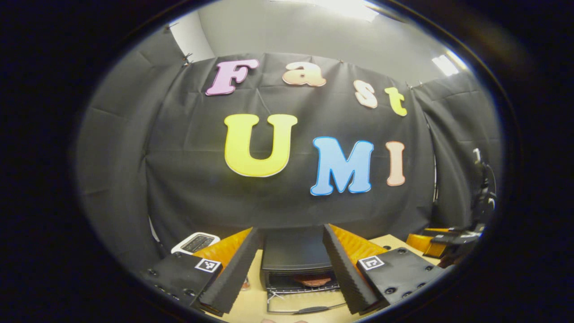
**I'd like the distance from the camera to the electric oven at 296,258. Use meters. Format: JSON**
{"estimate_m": 0.348}

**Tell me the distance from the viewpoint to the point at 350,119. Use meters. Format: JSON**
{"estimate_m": 0.695}

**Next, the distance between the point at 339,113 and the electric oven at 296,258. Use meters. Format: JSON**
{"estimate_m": 0.761}

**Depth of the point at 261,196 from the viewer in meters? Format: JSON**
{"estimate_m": 0.629}

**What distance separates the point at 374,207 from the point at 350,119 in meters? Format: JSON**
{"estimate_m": 0.579}

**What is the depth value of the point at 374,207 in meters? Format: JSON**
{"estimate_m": 0.679}

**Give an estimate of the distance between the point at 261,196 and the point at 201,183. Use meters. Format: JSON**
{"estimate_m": 0.303}

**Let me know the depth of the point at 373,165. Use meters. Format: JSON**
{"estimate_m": 0.690}

